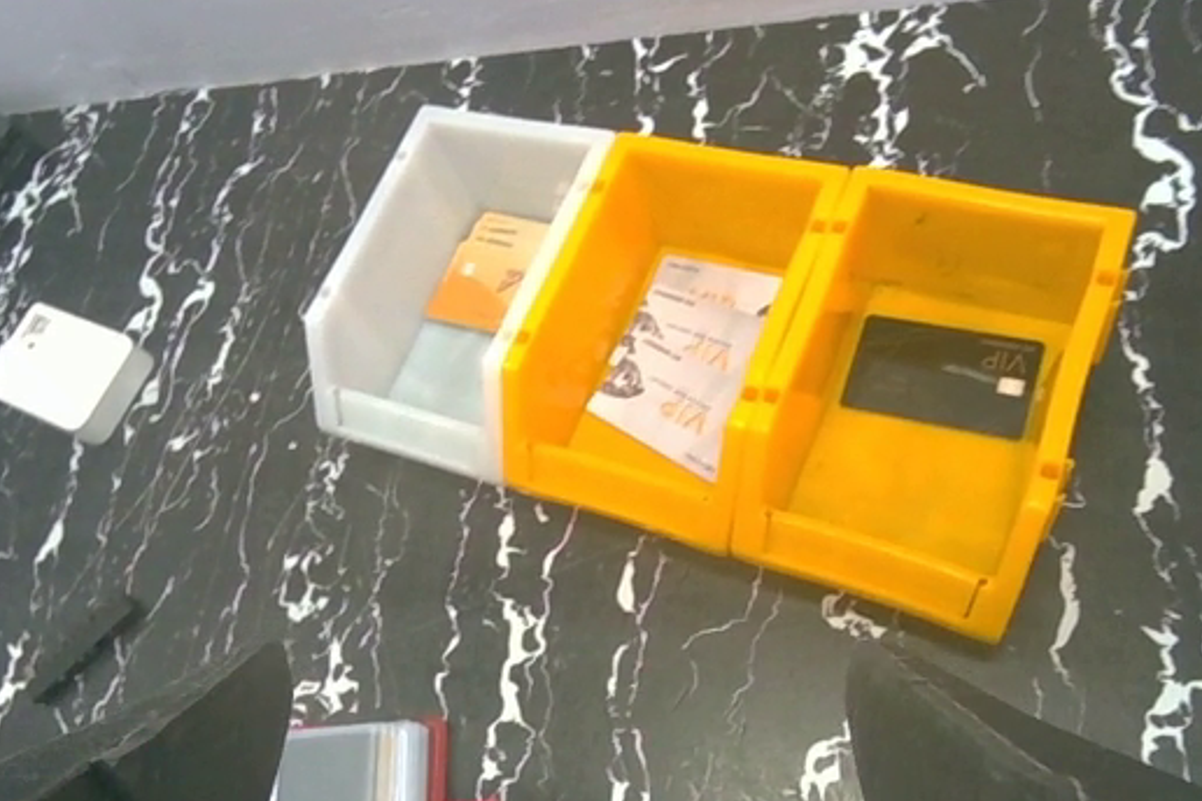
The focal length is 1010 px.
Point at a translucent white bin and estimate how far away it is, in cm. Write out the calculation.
Position in the image: (518, 157)
Opposite edges: (386, 450), (493, 118)
Apparent span = √((493 - 386)² + (450 - 118)²) = 349 px
Actual span ≈ 18.7 cm
Distance = focal length · actual span / apparent span = 1010 · 18.7 / 349 = 54.1 cm
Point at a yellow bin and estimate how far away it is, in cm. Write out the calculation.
Position in the image: (895, 506)
Opposite edges: (852, 590), (990, 189)
Apparent span = √((990 - 852)² + (590 - 189)²) = 424 px
Actual span ≈ 18.3 cm
Distance = focal length · actual span / apparent span = 1010 · 18.3 / 424 = 43.6 cm
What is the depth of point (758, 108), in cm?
58.6
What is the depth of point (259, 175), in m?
0.687
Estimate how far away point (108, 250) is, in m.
0.704
